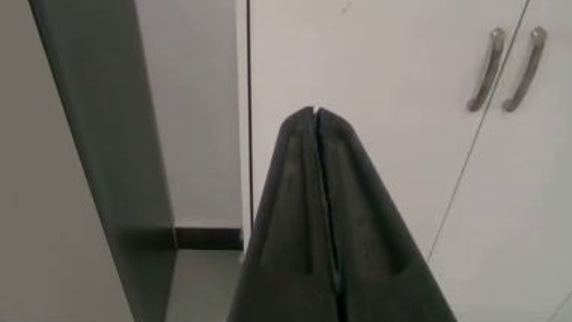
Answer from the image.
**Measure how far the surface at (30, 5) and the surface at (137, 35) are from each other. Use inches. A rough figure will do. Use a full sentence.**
The vector from the surface at (30, 5) to the surface at (137, 35) has a length of 13 in.

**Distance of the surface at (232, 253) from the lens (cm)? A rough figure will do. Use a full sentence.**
Measured from the camera, the surface at (232, 253) is 112 cm away.

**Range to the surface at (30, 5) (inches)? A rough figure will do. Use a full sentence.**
Seen from the camera, the surface at (30, 5) lies at a depth of 17 in.

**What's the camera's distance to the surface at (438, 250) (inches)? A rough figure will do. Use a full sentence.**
Seen from the camera, the surface at (438, 250) lies at a depth of 28 in.

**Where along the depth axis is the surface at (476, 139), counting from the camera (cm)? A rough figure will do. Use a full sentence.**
Seen from the camera, the surface at (476, 139) lies at a depth of 56 cm.

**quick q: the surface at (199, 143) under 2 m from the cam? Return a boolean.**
True

